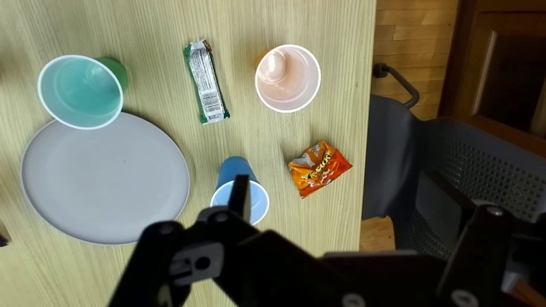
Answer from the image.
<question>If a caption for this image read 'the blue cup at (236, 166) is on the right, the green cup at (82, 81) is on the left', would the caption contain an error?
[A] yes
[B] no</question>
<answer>B</answer>
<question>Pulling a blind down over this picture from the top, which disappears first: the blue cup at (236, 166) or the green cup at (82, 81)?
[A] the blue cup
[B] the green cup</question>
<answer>B</answer>
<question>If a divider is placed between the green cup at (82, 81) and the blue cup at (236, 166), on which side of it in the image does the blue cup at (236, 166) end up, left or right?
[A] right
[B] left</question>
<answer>A</answer>
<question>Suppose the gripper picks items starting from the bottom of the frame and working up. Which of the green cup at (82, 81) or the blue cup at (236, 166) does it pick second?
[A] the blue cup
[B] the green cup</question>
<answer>B</answer>
